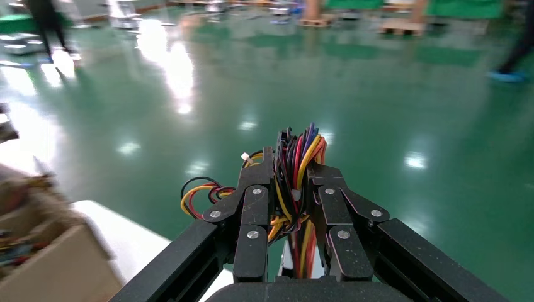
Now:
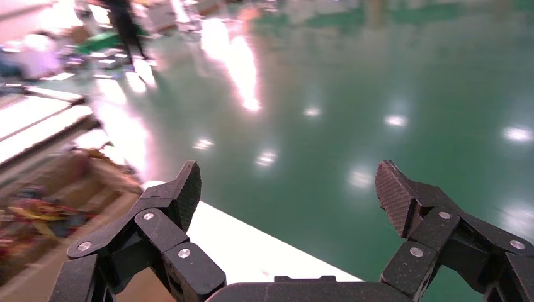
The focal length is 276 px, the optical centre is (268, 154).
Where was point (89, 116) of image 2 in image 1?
[5, 125]
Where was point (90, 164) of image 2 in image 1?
[29, 194]
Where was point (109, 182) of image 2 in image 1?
[52, 213]
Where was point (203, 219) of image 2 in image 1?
[133, 237]
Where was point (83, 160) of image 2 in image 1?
[21, 188]
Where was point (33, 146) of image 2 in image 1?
out of view
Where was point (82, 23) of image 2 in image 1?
out of view
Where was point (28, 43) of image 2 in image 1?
out of view
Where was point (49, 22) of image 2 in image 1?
out of view
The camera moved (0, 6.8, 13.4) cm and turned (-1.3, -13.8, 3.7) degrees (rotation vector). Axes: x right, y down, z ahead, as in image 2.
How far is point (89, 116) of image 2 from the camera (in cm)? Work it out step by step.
In image 1: (5, 125)
Lens distortion: small
With the camera's turn undone = (5, 125) rotated by (1.3, 13.8, -3.7) degrees = (108, 136)
Parallax in y = 136 - 116 = 20 px
Pixels from centre = 136 - 154 = -18 px
Depth = (focal length * move down - pixels from centre * move ahead) / parallax = (276 * 6.8 - (-18) * 13.4) / 20 = (1876.8 - (-241.2)) / 20 = 2118 / 20 = 105.9 cm
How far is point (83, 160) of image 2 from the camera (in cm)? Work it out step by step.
In image 1: (21, 188)
Lens distortion: small
With the camera's turn undone = (21, 188) rotated by (1.3, 13.8, -3.7) degrees = (123, 188)
Parallax in x = 123 - 83 = 40 px
Pixels from centre = 123 - 268 = -145 px
Depth = (focal length * move right - pixels from centre * move ahead) / parallax = (276 * 0 - (-145) * 13.4) / 40 = (0 - (-1943)) / 40 = 1943 / 40 = 48.6 cm
